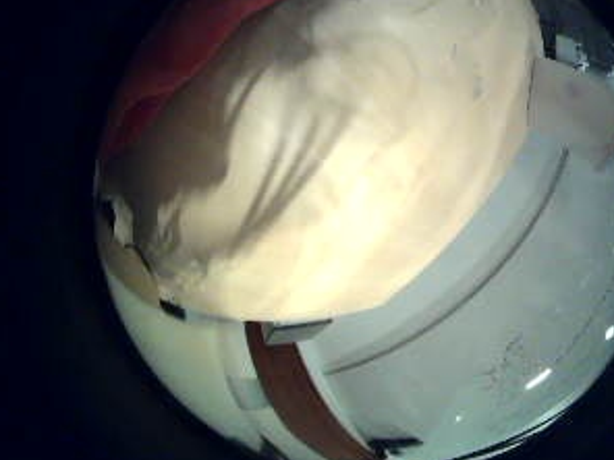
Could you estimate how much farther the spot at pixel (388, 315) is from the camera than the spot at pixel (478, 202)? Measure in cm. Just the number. 59.6
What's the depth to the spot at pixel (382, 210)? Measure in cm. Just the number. 11.3
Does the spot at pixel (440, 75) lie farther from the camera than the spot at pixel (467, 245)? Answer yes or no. no
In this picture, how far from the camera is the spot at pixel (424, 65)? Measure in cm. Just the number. 3.6
